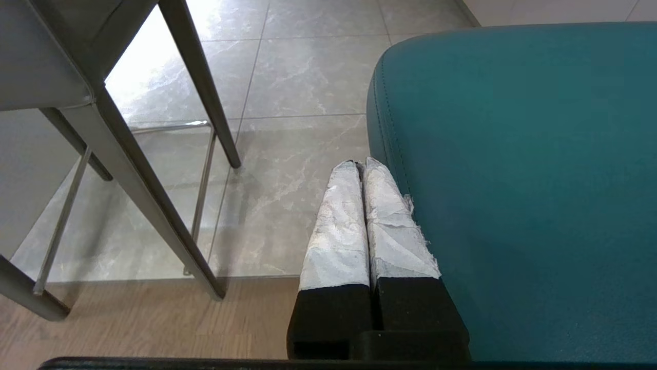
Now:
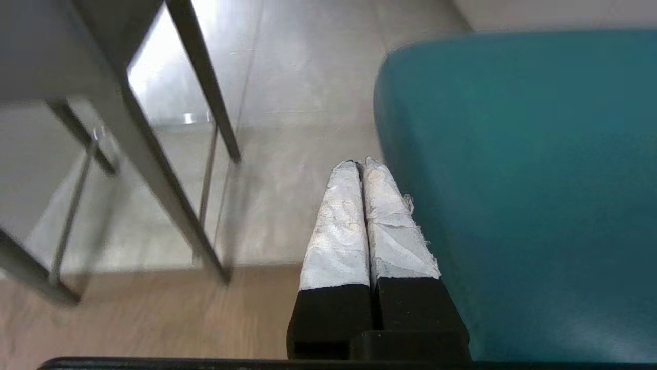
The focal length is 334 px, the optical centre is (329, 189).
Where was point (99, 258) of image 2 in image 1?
[90, 268]
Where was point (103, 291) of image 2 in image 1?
[94, 302]
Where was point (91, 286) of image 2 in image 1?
[81, 298]
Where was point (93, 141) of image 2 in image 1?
[87, 146]
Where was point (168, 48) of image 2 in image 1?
[172, 51]
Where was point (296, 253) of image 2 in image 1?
[295, 264]
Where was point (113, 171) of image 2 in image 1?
[110, 176]
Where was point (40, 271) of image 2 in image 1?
[26, 282]
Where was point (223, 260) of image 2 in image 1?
[217, 272]
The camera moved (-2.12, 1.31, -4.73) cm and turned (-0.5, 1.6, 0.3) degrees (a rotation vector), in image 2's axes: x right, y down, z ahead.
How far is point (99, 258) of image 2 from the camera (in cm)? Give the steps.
In image 1: (90, 268)
Lens distortion: small
Corrected for the turn = (90, 268) rotated by (0.5, -1.6, -0.3) degrees = (77, 268)
Shift in x = 77 - 99 = -22 px
Pixels from centre = 77 - 329 = -252 px
Depth = (focal length * move right - pixels from centre * move ahead) / shift = (334 * (-2.12) - (-252) * (-4.73)) / (-22) = (-708.08 - 1191.96) / (-22) = -1900.04 / (-22) = 86.4 cm
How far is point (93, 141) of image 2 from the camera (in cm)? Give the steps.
In image 1: (87, 146)
Lens distortion: small
Corrected for the turn = (87, 146) rotated by (0.5, -1.6, -0.3) degrees = (72, 143)
Shift in x = 72 - 93 = -21 px
Pixels from centre = 72 - 329 = -257 px
Depth = (focal length * move right - pixels from centre * move ahead) / shift = (334 * (-2.12) - (-257) * (-4.73)) / (-21) = (-708.08 - 1215.61) / (-21) = -1923.69 / (-21) = 91.6 cm
